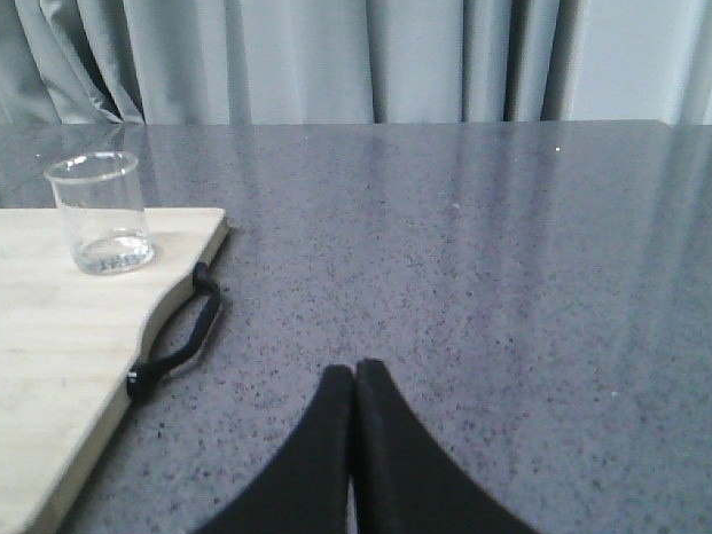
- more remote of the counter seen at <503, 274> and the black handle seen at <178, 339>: the counter
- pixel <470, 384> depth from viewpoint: 265 mm
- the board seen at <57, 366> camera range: 254 mm
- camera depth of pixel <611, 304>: 325 mm
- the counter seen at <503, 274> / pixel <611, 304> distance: 64 mm
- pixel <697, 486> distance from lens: 212 mm
